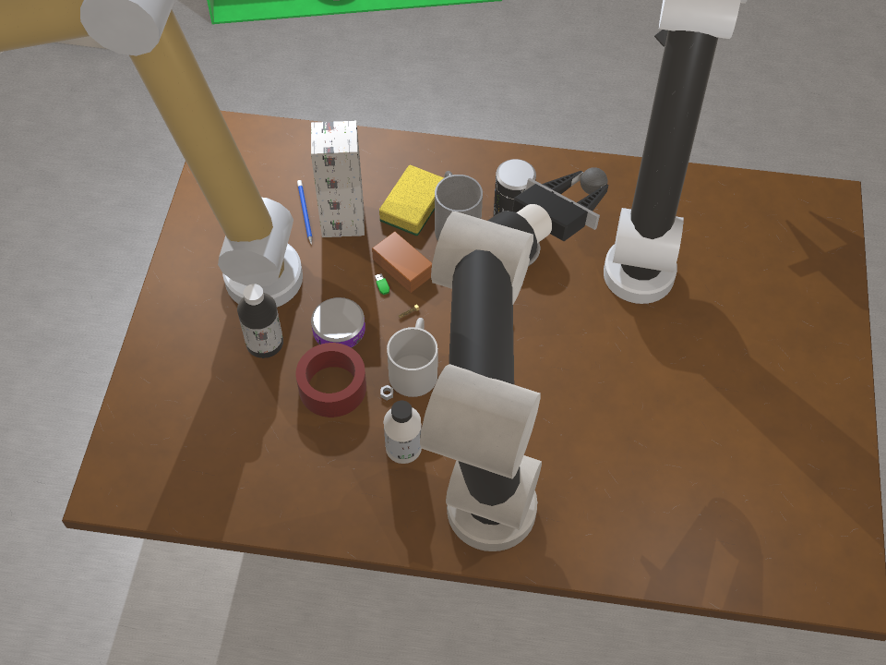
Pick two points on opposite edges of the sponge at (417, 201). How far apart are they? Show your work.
Actual size ≈ 7.9 cm
Edge pixels: (392, 191), (433, 208)
Apparent size = √((433 - 392)² + (208 - 191)²) = 44 px
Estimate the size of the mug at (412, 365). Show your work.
Actual size ≈ 10.7 cm
Edge pixels: (412, 327), (412, 396)
Apparent size = 396 - 327 = 69 px
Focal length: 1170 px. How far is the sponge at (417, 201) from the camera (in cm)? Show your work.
Distance from the camera = focal length × actual size / apparent size = 1170 × 7.9 / 44 = 210.1 cm
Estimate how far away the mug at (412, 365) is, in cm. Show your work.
Distance from the camera = focal length × actual size / apparent size = 1170 × 10.7 / 69 = 181.4 cm
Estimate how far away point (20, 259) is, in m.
2.74
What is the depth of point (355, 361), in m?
1.81
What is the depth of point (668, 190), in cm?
176.8
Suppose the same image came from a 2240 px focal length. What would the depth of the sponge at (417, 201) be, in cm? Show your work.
Distance from the camera = focal length × actual size / apparent size = 2240 × 7.9 / 44 = 402.2 cm
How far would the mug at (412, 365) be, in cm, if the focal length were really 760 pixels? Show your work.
Distance from the camera = focal length × actual size / apparent size = 760 × 10.7 / 69 = 117.9 cm
